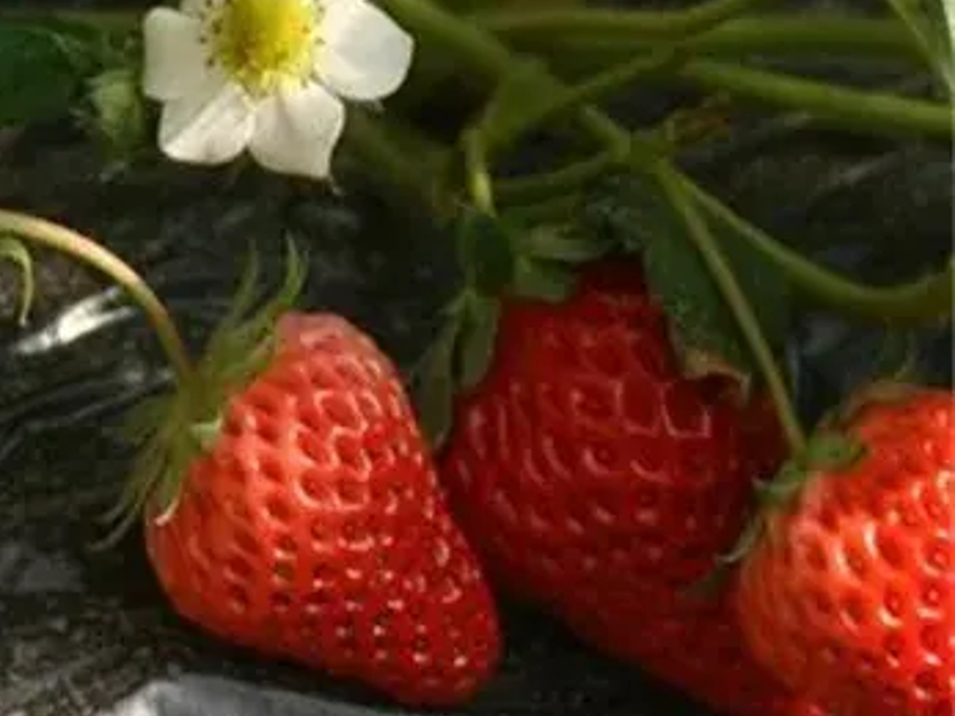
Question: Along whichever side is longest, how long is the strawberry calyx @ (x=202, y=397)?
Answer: ~3.4 cm

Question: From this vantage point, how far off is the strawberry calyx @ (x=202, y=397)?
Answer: ~49.3 cm

